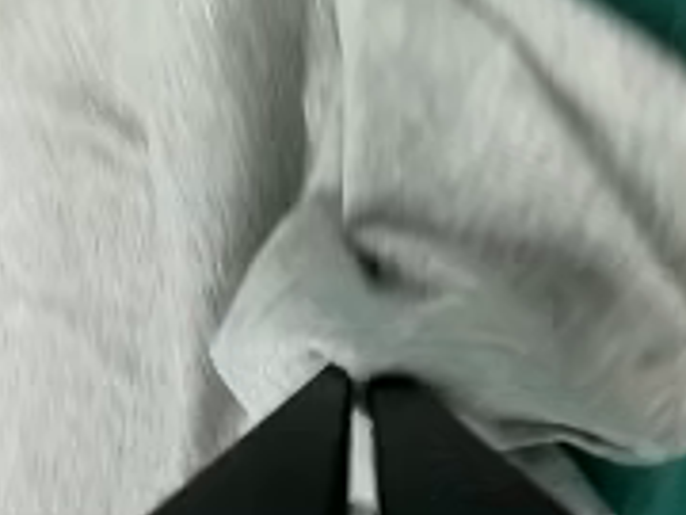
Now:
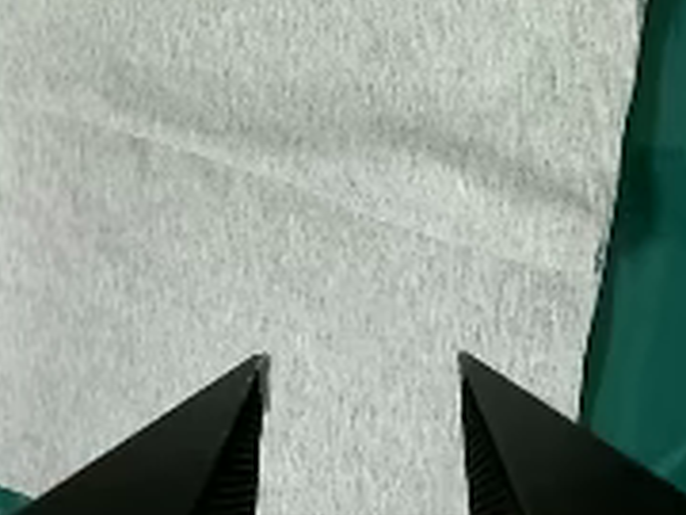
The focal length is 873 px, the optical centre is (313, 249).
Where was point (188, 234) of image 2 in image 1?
hidden
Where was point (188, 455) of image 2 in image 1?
on the gripper
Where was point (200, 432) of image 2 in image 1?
on the gripper
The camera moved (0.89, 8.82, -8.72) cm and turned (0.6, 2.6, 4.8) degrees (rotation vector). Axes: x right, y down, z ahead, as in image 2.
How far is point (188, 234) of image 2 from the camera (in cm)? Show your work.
Match in image 1: hidden, so can't triangulate
Depth: about 35.9 cm
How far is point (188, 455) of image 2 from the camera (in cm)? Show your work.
Match in image 1: it moves with the camera, so can't triangulate
Depth: about 12.1 cm
